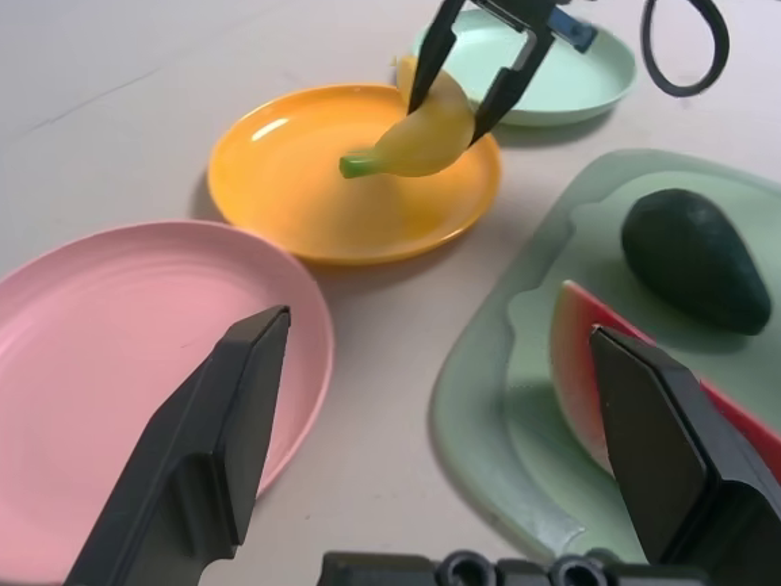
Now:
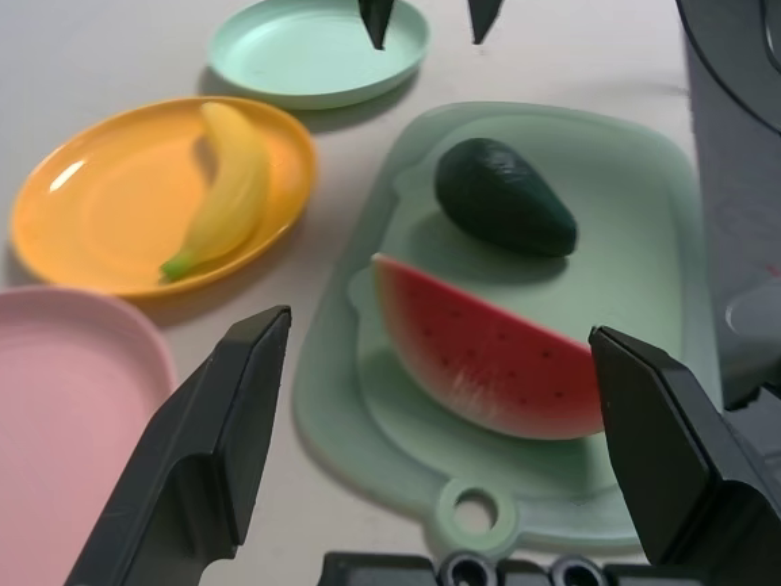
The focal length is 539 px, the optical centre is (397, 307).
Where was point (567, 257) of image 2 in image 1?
[751, 337]
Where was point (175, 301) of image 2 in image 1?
[338, 272]
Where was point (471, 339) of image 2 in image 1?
hidden
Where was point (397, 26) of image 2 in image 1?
[602, 61]
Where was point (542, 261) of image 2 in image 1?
[720, 334]
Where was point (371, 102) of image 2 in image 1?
[562, 129]
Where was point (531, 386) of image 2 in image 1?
hidden
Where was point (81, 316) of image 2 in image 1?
[256, 262]
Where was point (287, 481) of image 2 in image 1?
[413, 478]
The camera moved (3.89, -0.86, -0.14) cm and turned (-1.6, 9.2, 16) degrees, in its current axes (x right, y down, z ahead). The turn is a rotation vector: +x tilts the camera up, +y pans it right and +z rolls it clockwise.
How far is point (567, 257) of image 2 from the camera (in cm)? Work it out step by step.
Match in image 1: (751, 337)
Lens distortion: small
With the camera's turn undone = (751, 337) rotated by (1.6, -9.2, -16) degrees = (632, 241)
Disparity in x = 632 − 567 = 65 px
Pixels from centre = 632 − 397 = 235 px
Depth = (focal length × move right − pixels from centre × move ahead) / disparity = (539 × 3.89 − 235 × (-0.14)) / 65 = (2096.71 − (-32.9)) / 65 = 2129.61 / 65 = 32.8 cm
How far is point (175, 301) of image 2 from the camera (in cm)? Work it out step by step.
Match in image 1: (338, 272)
Lens distortion: small
With the camera's turn undone = (338, 272) rotated by (1.6, -9.2, -16) degrees = (239, 286)
Disparity in x = 239 − 175 = 64 px
Pixels from centre = 239 − 397 = -158 px
Depth = (focal length × move right − pixels from centre × move ahead) / disparity = (539 × 3.89 − (-158) × (-0.14)) / 64 = (2096.71 − 22.12) / 64 = 2074.59 / 64 = 32.4 cm
